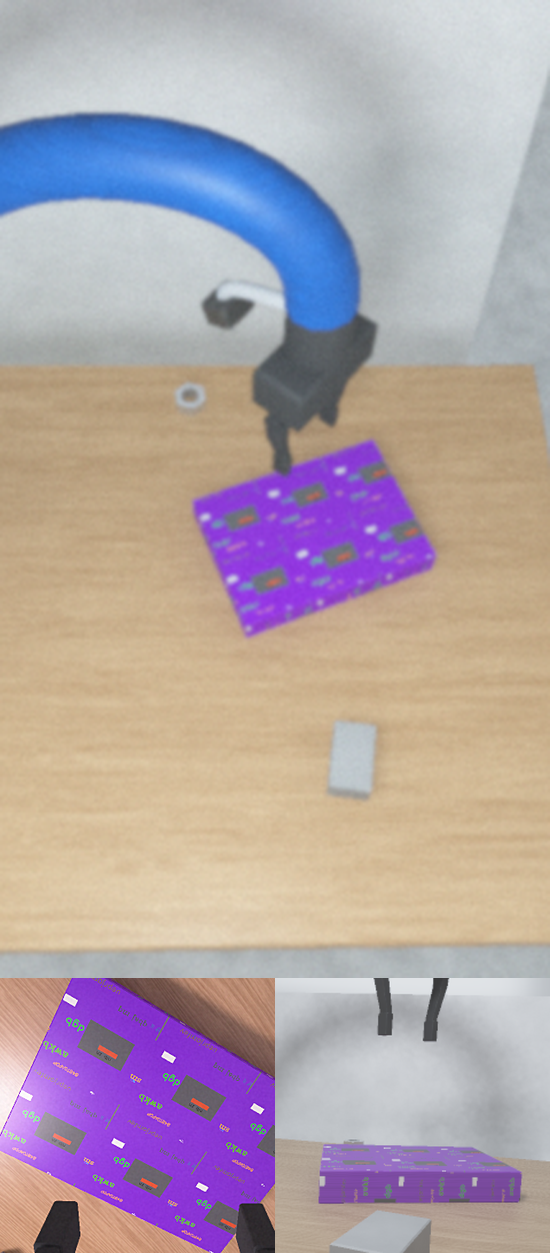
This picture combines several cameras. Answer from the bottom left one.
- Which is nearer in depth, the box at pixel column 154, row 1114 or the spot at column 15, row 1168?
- the box at pixel column 154, row 1114
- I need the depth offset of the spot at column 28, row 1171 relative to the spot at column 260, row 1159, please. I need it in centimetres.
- approximately 5.3 centimeters
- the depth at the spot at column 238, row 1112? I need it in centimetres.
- approximately 27.0 centimeters
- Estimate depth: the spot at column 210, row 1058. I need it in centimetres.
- approximately 25.8 centimeters
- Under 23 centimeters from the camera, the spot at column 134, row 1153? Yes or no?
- no
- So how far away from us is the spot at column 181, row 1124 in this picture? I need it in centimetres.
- approximately 27.6 centimeters
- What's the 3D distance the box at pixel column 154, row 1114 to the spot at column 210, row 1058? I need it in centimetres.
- approximately 5.9 centimeters
